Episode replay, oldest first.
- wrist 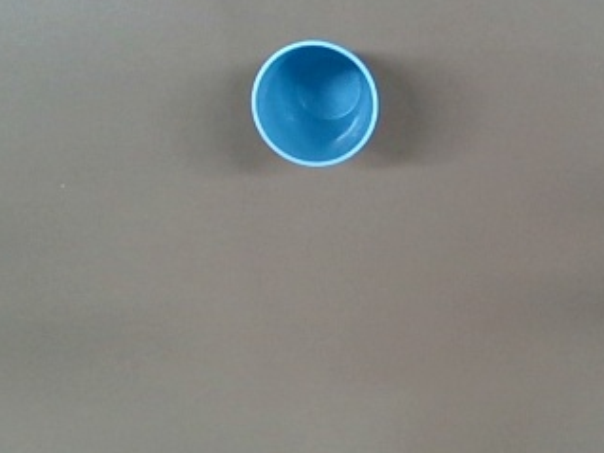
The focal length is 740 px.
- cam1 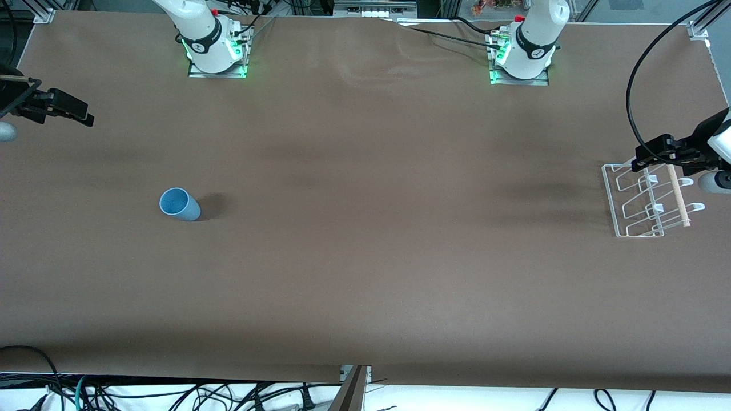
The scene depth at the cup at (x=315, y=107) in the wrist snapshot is 561 mm.
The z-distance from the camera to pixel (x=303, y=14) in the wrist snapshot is 544 mm.
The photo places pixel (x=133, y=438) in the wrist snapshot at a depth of 660 mm.
